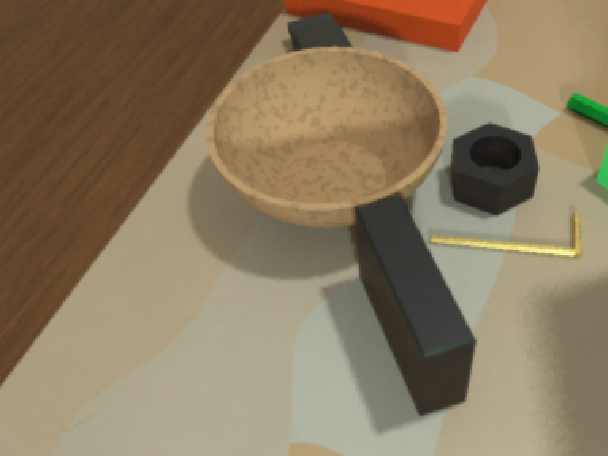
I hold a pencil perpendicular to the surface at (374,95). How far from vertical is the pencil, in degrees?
roughly 56 degrees
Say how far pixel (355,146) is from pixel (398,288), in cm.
roughly 11 cm
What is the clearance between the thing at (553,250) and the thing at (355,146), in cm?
roughly 2 cm
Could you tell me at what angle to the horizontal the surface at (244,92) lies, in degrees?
roughly 75 degrees
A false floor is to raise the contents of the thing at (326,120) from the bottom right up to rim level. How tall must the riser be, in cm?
roughly 3 cm
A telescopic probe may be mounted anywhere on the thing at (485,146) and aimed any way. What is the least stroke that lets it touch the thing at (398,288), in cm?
roughly 4 cm
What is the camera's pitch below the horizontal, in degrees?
roughly 49 degrees
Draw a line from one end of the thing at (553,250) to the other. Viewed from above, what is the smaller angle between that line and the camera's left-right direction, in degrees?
roughly 12 degrees
